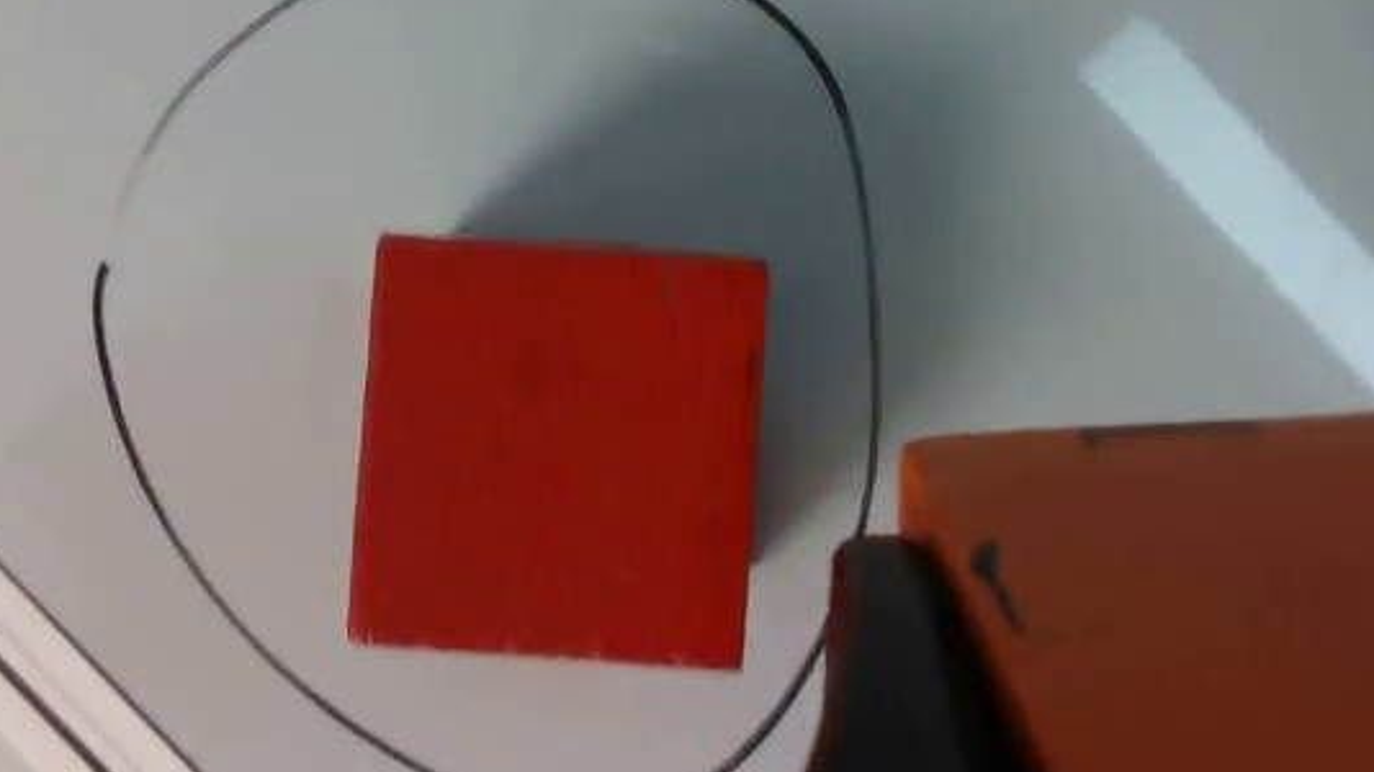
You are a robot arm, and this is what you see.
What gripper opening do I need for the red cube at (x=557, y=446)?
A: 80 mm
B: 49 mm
B
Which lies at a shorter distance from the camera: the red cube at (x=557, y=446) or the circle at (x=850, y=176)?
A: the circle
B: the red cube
B
